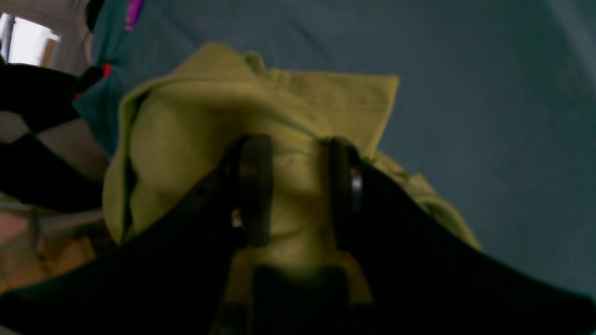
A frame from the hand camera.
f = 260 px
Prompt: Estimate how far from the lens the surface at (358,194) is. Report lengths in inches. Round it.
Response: 3in

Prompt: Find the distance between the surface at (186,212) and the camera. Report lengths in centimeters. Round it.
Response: 7cm

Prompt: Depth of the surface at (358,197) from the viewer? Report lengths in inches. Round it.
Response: 3in

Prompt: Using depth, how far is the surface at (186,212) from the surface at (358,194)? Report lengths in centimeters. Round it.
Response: 5cm

